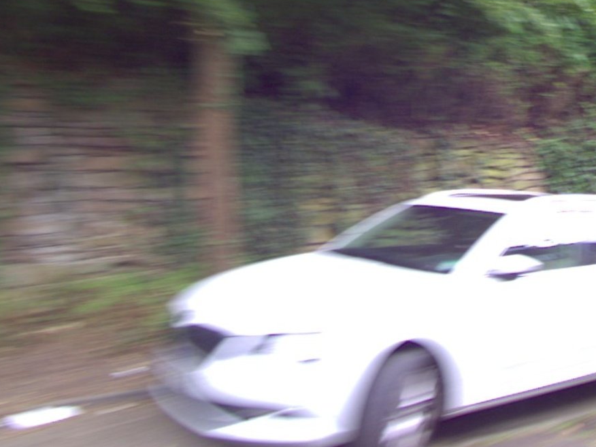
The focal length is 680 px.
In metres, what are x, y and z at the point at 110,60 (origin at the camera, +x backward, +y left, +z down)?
(-6.71, 1.71, -1.48)

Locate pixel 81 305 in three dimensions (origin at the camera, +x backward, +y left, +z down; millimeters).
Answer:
(-5630, 1644, 614)

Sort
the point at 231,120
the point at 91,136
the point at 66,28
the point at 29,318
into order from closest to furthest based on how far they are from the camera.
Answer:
the point at 29,318 → the point at 66,28 → the point at 91,136 → the point at 231,120

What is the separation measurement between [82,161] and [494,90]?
5.05 metres

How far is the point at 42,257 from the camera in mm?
6053

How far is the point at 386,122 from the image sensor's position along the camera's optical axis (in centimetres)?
816

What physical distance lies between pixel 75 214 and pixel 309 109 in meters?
2.69

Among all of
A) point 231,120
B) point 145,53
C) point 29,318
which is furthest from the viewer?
point 145,53

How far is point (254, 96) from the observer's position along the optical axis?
23.3 ft

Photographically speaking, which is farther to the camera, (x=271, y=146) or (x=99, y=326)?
(x=271, y=146)

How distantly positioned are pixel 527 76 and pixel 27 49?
6012 millimetres

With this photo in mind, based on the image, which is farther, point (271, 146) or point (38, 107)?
point (271, 146)

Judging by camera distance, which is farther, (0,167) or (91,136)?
(91,136)

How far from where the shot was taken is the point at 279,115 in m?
7.15

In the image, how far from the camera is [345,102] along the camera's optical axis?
8.90 meters

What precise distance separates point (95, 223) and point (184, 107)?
4.25 ft

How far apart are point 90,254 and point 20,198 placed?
2.35 feet

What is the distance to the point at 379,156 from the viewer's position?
7731mm

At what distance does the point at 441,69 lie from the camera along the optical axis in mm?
8514

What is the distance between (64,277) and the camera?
19.8ft

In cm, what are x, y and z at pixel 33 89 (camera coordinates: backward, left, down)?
(-600, 213, -106)

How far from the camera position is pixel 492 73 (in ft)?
27.3

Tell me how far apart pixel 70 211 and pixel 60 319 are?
3.48 ft
